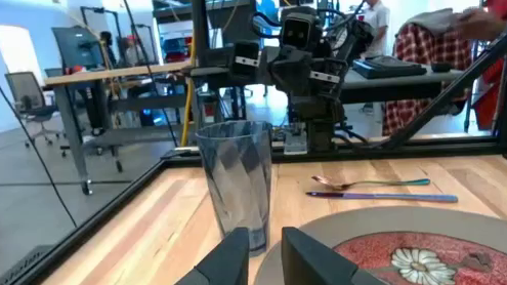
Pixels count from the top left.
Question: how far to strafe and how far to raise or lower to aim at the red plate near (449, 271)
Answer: Right by 7.9 inches, down by 5.4 inches

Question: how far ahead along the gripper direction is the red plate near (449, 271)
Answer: 7.2 inches

